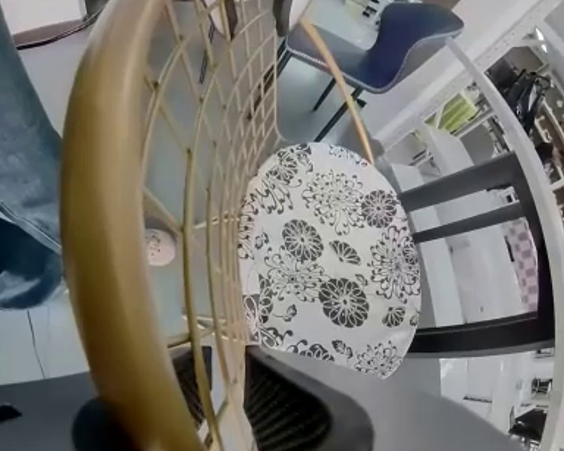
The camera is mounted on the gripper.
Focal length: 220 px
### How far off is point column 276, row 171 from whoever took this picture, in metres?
The depth is 0.342 metres.

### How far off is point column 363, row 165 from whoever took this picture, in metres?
The depth is 0.411 metres.

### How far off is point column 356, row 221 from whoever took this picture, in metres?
The depth is 0.417 metres.

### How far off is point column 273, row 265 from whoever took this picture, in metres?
The depth is 0.309 metres.

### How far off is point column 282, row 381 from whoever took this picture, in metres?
The depth is 0.070 metres.

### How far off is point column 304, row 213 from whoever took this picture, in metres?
The depth is 0.366 metres.

